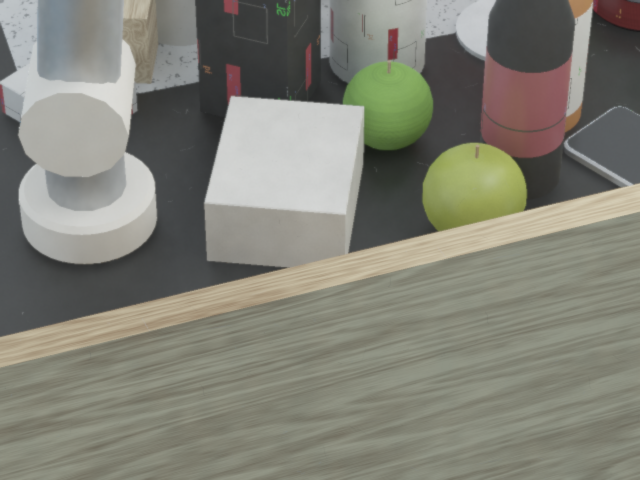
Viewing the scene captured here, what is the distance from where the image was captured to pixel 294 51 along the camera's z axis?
152.7 centimetres

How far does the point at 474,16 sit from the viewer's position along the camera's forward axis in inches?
65.61

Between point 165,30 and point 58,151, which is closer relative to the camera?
point 58,151

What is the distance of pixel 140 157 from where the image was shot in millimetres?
1541

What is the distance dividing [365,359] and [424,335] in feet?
0.109

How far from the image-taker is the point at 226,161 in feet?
4.765

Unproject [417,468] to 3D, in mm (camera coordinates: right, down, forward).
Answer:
(54, 126, 1146)

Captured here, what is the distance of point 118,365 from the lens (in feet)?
3.330

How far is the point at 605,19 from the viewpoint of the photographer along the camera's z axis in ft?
5.454

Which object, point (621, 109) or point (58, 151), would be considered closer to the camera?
point (58, 151)

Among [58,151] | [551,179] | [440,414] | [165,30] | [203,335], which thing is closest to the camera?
[203,335]

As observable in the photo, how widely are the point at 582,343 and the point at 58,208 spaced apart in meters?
0.461

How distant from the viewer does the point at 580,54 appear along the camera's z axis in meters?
1.523

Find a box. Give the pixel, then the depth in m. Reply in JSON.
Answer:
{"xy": [284, 182], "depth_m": 1.436}

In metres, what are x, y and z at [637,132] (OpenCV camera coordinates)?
(0.236, -0.080, 1.550)

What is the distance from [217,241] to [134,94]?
18.2 centimetres

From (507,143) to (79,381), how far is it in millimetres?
542

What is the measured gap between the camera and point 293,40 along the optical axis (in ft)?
4.980
